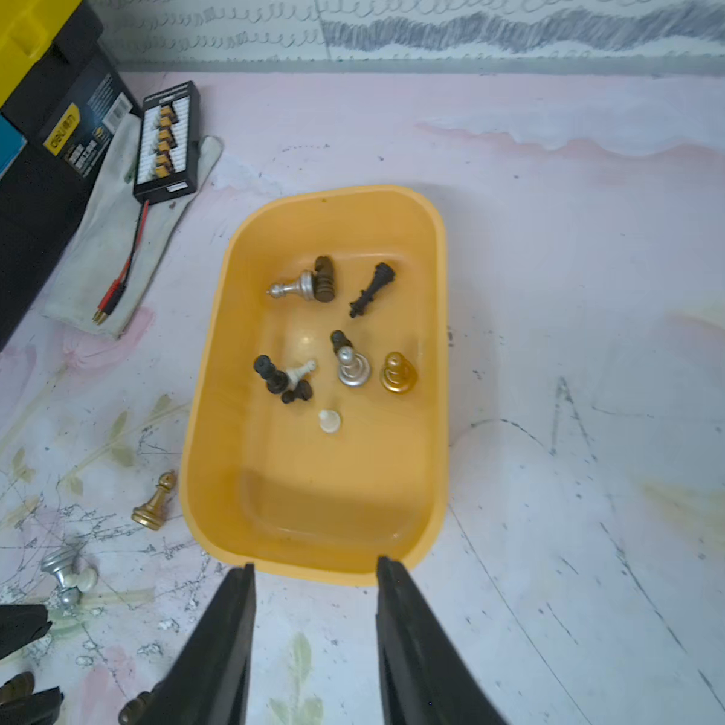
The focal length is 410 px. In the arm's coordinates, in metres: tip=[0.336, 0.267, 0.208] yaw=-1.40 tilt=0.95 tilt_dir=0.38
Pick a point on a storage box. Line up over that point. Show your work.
Storage box: at (220, 351)
Spot straight below the gripper: (395, 574)
Error right in the image ≈ -0.108 m
Error up in the image ≈ 0.136 m
Image right, in the arm's axes = (cos(yaw), sin(yaw)) = (cos(-1.40), sin(-1.40)) = (0.170, -0.985)
Image up, in the arm's axes = (-sin(yaw), cos(yaw)) = (0.985, 0.170)
Move = error right * image right + error up * image up = -0.108 * (0.170, -0.985) + 0.136 * (0.985, 0.170) = (0.116, 0.130) m
New position = tip + move = (0.336, 0.267) + (0.116, 0.130) = (0.452, 0.397) m
Distance to move = sqrt(0.116^2 + 0.130^2) = 0.174 m
Lined up before moving (within 0.02 m)? 0.174 >= 0.02, so no
